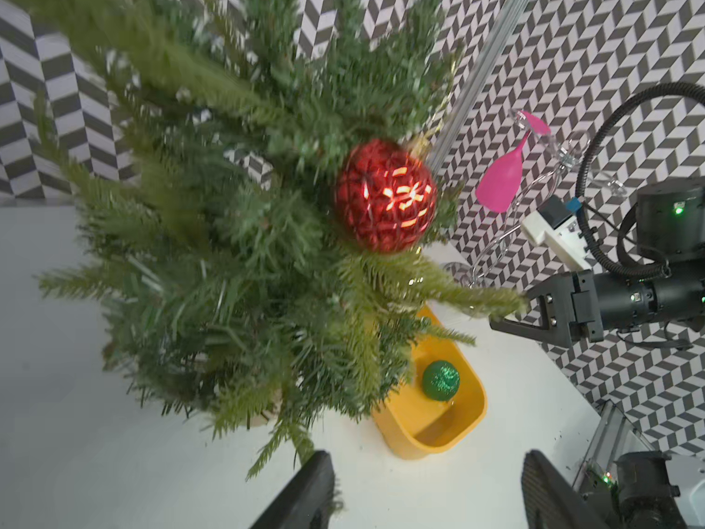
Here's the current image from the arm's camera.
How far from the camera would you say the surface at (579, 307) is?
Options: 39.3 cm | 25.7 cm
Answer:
25.7 cm
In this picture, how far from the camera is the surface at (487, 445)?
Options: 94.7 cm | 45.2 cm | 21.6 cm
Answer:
45.2 cm
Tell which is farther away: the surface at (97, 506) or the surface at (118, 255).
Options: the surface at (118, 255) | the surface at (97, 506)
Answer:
the surface at (97, 506)
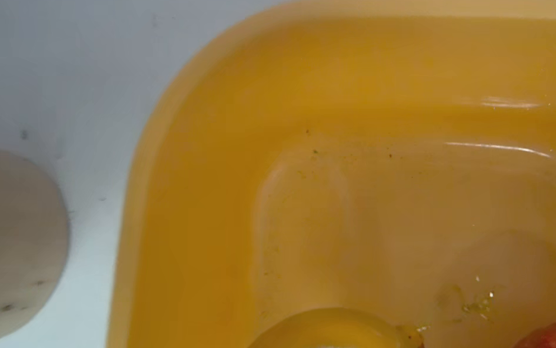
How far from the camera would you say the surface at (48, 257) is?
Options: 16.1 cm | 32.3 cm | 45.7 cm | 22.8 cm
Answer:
16.1 cm
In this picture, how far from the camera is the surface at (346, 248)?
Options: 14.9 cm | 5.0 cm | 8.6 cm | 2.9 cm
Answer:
14.9 cm
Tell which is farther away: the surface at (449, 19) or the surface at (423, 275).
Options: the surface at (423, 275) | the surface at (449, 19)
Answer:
the surface at (423, 275)
